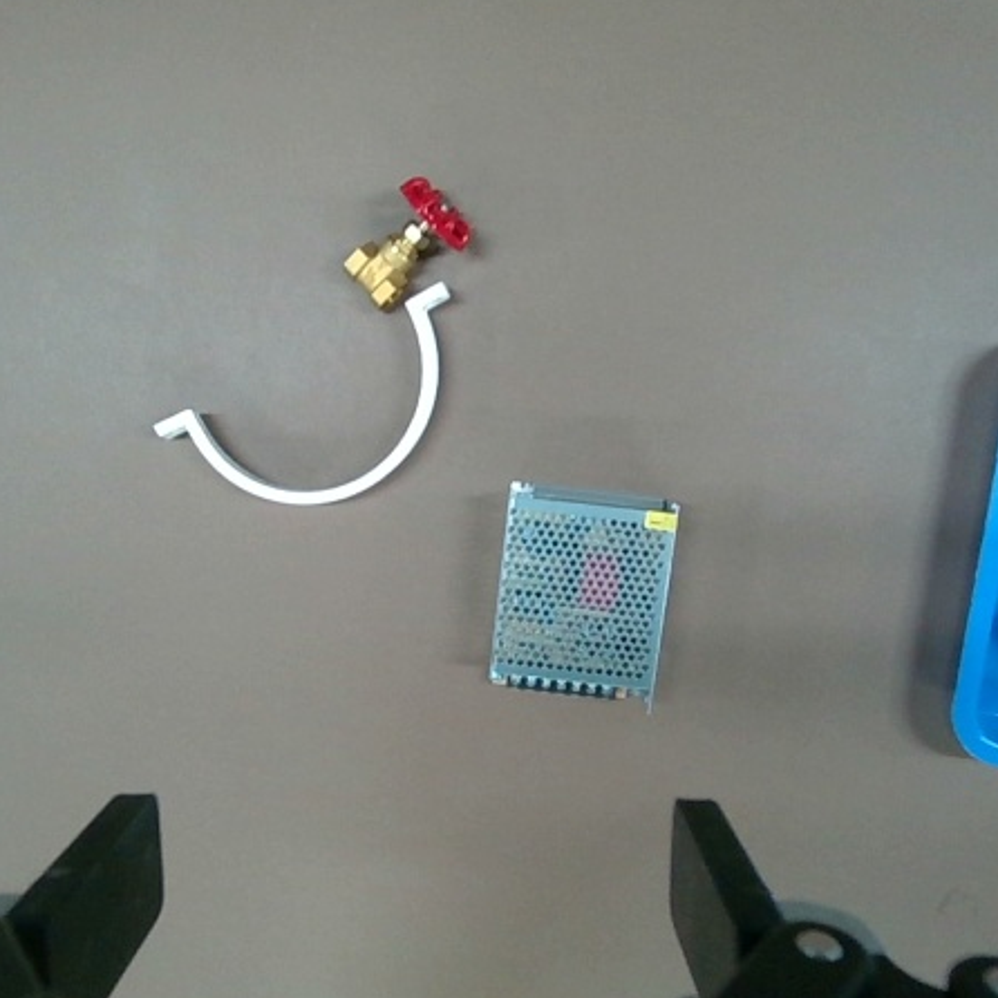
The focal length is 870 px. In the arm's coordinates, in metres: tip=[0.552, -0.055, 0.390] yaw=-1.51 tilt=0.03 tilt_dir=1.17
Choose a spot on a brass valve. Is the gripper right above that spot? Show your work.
Brass valve: pixel (381, 267)
Where the gripper would land: (471, 568)
Gap right in the image ≈ -0.049 m
Gap up in the image ≈ 0.185 m
Image right, in the arm's axes = (cos(yaw), sin(yaw)) = (cos(-1.51), sin(-1.51)) = (0.061, -0.998)
Image up, in the arm's axes = (-sin(yaw), cos(yaw)) = (0.998, 0.061)
Move = gap right * image right + gap up * image up = -0.049 * (0.061, -0.998) + 0.185 * (0.998, 0.061) = (0.182, 0.060) m
Goal = tip + move = (0.552, -0.055) + (0.182, 0.060) = (0.734, 0.005) m
Distance to move = sqrt(0.182^2 + 0.060^2) = 0.192 m
Lined up (within 0.02 m)? 0.192 >= 0.02, so no
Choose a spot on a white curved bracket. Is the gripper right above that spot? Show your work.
White curved bracket: pixel (186, 424)
Where the gripper would land: (471, 568)
Gap right in the image ≈ -0.171 m
Gap up in the image ≈ 0.096 m
Image right, in the arm's axes = (cos(yaw), sin(yaw)) = (cos(-1.51), sin(-1.51)) = (0.061, -0.998)
Image up, in the arm's axes = (-sin(yaw), cos(yaw)) = (0.998, 0.061)
Move = gap right * image right + gap up * image up = -0.171 * (0.061, -0.998) + 0.096 * (0.998, 0.061) = (0.085, 0.177) m
Goal = tip + move = (0.552, -0.055) + (0.085, 0.177) = (0.637, 0.122) m
Distance to move = sqrt(0.085^2 + 0.177^2) = 0.196 m
Lined up (within 0.02 m)? 0.196 >= 0.02, so no
